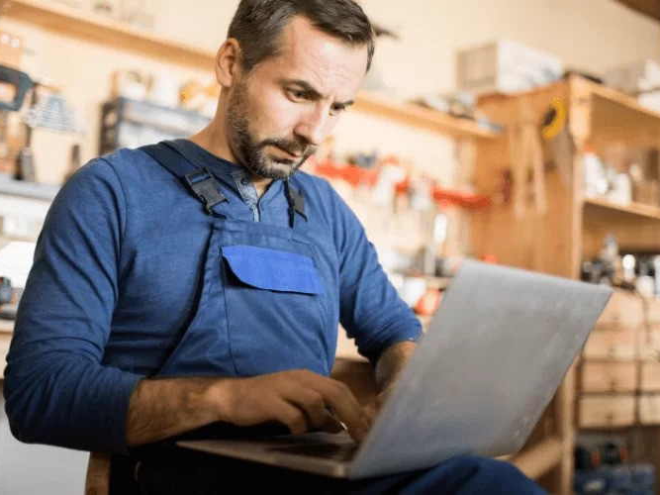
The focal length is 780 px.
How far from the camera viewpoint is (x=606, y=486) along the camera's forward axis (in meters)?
3.24

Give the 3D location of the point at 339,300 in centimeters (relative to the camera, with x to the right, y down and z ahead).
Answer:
(2, 10, 147)

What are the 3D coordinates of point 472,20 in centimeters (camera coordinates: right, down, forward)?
(69, -110, 381)

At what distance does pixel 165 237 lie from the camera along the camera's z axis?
44.7 inches

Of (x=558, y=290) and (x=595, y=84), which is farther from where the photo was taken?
(x=595, y=84)

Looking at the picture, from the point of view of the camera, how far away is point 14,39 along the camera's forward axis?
2255 mm

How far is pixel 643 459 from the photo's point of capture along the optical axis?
3663mm

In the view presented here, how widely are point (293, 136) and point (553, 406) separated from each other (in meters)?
2.27

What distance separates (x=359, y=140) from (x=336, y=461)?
8.37ft

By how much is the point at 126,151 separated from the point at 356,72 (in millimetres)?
390

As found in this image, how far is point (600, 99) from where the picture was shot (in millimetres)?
3545

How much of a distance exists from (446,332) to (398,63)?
2.86 metres

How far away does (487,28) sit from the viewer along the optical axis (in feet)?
12.8

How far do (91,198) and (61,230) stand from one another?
7 cm

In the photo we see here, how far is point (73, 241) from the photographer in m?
1.04

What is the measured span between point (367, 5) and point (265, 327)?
243cm

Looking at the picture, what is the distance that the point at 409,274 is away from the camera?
324cm

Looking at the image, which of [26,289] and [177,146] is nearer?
[26,289]

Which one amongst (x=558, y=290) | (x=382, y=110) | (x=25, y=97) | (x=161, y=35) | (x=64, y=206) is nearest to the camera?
(x=558, y=290)

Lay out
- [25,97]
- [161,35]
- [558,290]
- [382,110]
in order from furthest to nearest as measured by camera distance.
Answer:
[382,110] → [161,35] → [25,97] → [558,290]

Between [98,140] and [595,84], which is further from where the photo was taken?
[595,84]

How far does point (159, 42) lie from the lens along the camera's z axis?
2489 millimetres

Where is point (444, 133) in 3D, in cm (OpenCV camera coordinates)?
(53, -53, 361)
